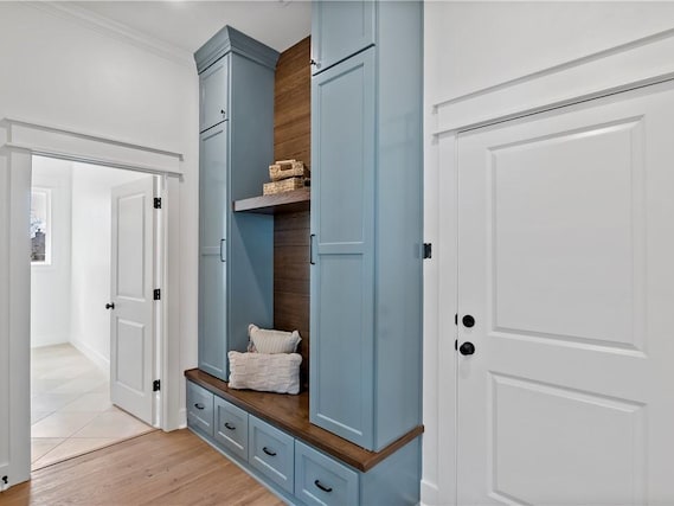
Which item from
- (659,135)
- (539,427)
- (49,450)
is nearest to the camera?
(659,135)

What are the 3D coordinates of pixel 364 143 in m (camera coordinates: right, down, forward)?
(0.13, -0.52, 1.81)

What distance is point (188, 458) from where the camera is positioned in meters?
2.51

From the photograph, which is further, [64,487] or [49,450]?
[49,450]

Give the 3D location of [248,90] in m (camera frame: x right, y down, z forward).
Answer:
(-0.66, -1.20, 2.83)

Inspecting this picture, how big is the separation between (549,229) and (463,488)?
1.31 metres

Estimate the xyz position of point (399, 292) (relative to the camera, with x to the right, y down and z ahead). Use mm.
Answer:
(314, 195, 1899)

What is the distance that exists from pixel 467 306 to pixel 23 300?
2.53 m

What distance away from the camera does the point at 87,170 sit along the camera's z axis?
4924 millimetres

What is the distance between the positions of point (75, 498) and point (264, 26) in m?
3.10

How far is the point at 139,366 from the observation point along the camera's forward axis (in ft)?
10.0

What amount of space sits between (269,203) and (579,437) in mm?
2001

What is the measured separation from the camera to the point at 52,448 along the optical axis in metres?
2.63

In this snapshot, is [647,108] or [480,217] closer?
[647,108]

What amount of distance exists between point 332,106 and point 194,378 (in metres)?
2.15

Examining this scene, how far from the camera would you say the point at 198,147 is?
3.03 m

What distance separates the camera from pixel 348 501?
68.3 inches

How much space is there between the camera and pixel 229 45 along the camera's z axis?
270 centimetres

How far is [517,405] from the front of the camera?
171cm

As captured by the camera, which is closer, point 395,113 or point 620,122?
point 620,122

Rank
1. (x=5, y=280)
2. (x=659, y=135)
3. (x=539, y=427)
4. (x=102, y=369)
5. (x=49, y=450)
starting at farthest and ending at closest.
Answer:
(x=102, y=369) → (x=49, y=450) → (x=5, y=280) → (x=539, y=427) → (x=659, y=135)

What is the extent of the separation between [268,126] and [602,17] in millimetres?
2168

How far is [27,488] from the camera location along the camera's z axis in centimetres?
218
